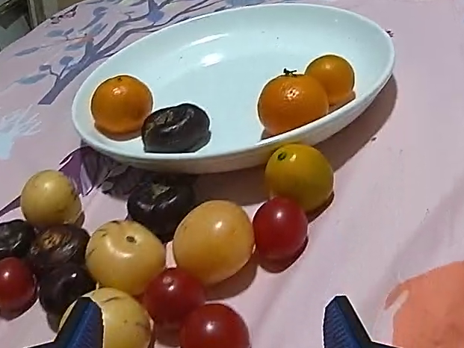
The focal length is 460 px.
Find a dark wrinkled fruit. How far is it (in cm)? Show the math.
Location: (177, 127)
Edge pixels: (140, 130), (209, 126)
Span in the image = √((209 − 140)² + (130 − 126)²) = 69 px
Real span ≈ 4.7 cm
Depth = focal length × real span ÷ span in the image = 460 × 4.7 ÷ 69 = 31.3 cm
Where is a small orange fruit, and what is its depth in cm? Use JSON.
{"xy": [330, 78], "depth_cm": 29.8}
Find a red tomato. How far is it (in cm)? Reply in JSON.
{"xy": [214, 338], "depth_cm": 18.0}
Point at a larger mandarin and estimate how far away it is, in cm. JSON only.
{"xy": [293, 103], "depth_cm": 27.4}
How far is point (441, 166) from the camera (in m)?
0.25
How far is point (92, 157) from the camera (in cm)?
35.4
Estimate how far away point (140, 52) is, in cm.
43.2
